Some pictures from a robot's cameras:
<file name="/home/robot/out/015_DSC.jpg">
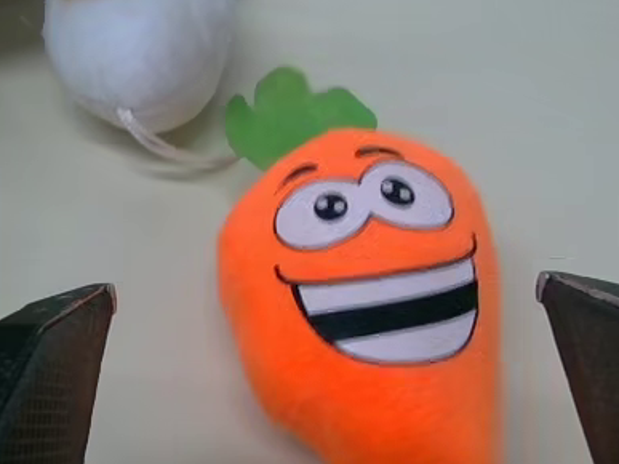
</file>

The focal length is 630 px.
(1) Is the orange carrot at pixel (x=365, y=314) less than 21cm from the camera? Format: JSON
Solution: {"estimate": true}
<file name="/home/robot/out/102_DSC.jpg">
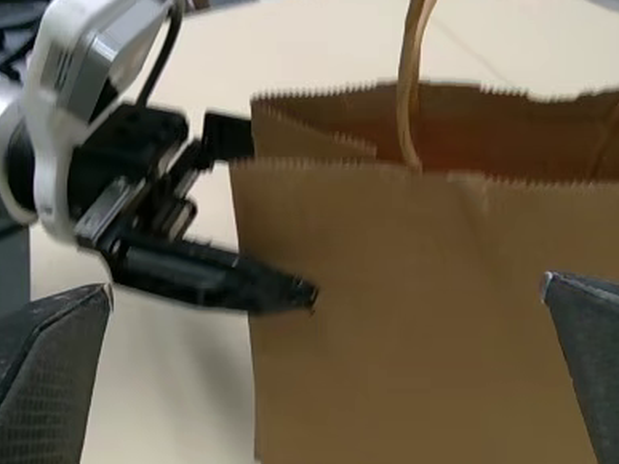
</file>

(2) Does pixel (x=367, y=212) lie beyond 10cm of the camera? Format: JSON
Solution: {"estimate": true}
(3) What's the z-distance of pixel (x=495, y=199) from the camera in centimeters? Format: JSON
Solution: {"estimate_cm": 19.7}
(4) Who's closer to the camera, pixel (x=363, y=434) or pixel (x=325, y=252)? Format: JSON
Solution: {"estimate": "pixel (x=325, y=252)"}
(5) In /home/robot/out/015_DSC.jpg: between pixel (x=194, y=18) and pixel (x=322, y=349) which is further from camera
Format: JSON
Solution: {"estimate": "pixel (x=194, y=18)"}
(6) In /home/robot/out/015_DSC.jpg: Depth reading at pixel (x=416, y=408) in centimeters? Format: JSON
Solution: {"estimate_cm": 12.5}
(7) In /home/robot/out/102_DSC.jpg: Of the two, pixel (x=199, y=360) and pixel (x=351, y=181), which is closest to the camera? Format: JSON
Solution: {"estimate": "pixel (x=351, y=181)"}
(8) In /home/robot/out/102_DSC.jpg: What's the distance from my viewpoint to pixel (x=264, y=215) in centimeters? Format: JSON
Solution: {"estimate_cm": 21.5}
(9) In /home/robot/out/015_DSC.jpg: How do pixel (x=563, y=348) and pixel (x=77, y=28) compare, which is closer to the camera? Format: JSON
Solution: {"estimate": "pixel (x=563, y=348)"}
